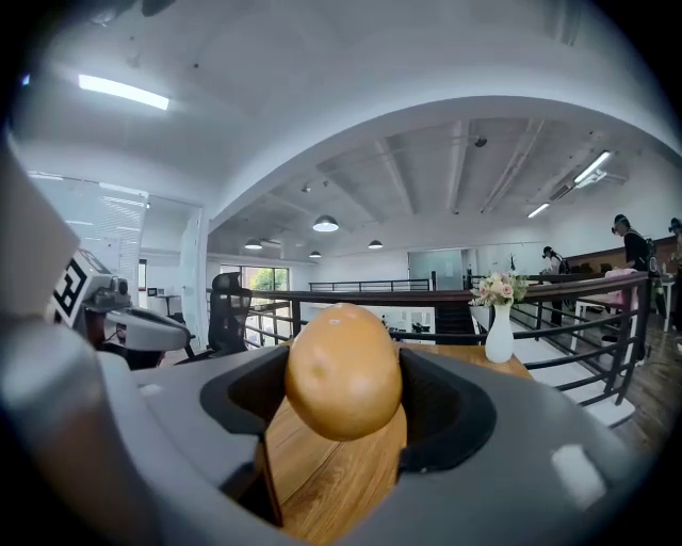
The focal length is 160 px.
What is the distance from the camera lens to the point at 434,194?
4481 millimetres

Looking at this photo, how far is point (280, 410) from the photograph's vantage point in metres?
0.32

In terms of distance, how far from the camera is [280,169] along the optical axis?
143.1cm

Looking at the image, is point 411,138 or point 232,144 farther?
point 411,138

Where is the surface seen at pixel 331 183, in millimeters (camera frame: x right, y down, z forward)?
(-260, -2244, 3874)

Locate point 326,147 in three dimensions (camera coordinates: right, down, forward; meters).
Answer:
(-0.133, -1.067, 1.197)

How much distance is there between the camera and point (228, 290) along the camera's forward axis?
48.82 inches

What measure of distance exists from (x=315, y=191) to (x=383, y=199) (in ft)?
7.68

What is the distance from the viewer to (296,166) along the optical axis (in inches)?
55.99

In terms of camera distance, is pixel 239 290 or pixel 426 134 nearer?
pixel 239 290

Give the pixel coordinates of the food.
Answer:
[344, 367]

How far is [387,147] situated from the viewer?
275.4cm

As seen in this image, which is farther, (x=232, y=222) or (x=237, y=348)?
(x=232, y=222)

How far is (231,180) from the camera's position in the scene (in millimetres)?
2146

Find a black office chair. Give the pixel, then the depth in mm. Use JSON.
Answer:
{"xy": [226, 310], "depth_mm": 1213}

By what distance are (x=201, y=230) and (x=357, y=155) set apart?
3.38 metres

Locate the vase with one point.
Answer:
(499, 330)

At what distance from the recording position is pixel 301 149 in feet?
4.11

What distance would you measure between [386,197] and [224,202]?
462.4 centimetres

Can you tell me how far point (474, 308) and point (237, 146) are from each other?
7.24 meters
